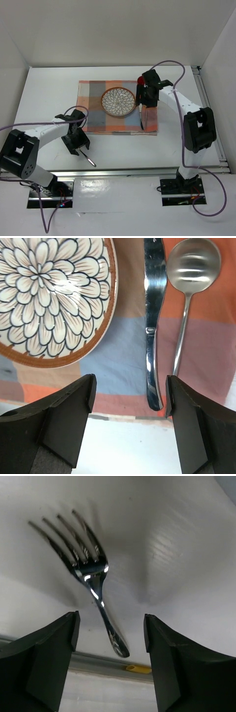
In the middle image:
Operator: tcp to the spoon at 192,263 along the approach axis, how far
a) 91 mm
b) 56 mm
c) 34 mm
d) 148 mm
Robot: a
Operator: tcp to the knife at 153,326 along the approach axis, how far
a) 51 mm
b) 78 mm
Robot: b
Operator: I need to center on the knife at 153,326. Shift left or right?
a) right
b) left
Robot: a
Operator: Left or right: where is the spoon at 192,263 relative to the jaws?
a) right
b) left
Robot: a
